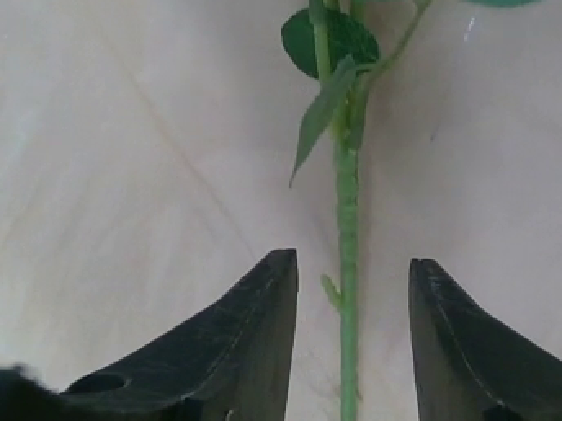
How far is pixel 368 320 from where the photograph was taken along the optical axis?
0.193 m

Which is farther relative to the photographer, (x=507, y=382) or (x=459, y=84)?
(x=459, y=84)

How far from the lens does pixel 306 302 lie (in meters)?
0.199

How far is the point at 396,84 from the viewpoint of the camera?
6.73 inches

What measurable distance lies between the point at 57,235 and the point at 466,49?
0.480 ft

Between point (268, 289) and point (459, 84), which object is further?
point (459, 84)

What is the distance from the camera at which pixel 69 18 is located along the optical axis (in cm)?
20.2

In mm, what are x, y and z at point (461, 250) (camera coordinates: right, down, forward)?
(51, 11, 176)

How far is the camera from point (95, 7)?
197 mm

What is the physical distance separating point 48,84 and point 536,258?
15.8cm

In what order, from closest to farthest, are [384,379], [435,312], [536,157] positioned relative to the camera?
[435,312], [536,157], [384,379]

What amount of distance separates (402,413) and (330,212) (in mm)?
68

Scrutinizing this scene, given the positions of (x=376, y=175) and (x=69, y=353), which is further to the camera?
(x=69, y=353)

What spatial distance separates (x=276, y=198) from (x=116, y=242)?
5.9 cm

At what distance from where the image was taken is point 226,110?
19.1 centimetres

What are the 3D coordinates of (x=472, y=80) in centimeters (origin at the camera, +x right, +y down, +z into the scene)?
(5.1, -3.4, 16.4)

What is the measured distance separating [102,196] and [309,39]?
91 mm

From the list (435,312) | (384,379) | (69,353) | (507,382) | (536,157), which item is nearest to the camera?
(507,382)

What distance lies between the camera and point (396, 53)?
159 millimetres

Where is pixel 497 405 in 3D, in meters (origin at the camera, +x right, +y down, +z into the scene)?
(0.022, 0.020, 0.064)

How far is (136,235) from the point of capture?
0.701 feet

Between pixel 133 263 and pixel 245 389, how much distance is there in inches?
5.48

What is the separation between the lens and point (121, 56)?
199 mm
